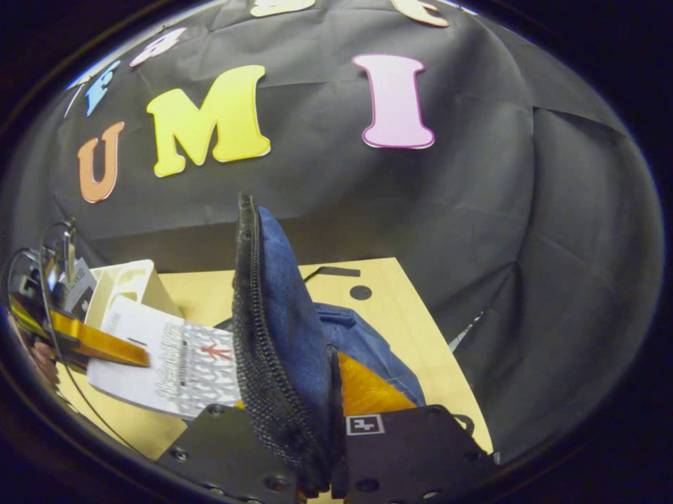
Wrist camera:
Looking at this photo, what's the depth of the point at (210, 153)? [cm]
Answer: 49.2 cm
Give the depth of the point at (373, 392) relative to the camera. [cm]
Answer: 8.8 cm
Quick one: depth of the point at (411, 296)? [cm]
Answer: 58.2 cm
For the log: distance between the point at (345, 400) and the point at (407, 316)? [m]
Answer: 0.475 m
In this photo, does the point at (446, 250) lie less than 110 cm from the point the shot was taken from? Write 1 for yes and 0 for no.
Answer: 1
